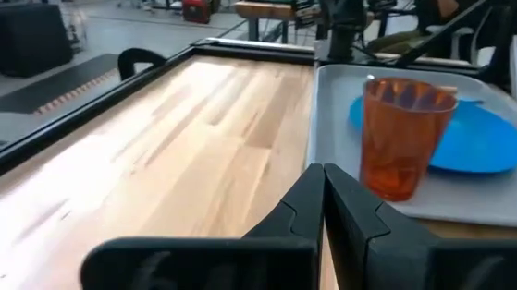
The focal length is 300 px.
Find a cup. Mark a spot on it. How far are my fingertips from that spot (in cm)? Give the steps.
Where the fingertips would meet: pixel (325, 178), depth ≈ 11.0 cm
Cup: pixel (398, 155), depth ≈ 29.6 cm
Forward = object depth - fingertip depth = 29.6 - 11.0 = 18.6 cm
Right of the fingertips ≈ 8.9 cm
Down from the fingertips ≈ 1.0 cm
Total distance = sqrt(forward^2 + right^2 + down^2) = sqrt(18.6^2 + 8.9^2 + 1.0^2) = 20.6 cm
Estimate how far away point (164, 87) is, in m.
0.57
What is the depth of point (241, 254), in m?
0.03
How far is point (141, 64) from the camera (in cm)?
62.6
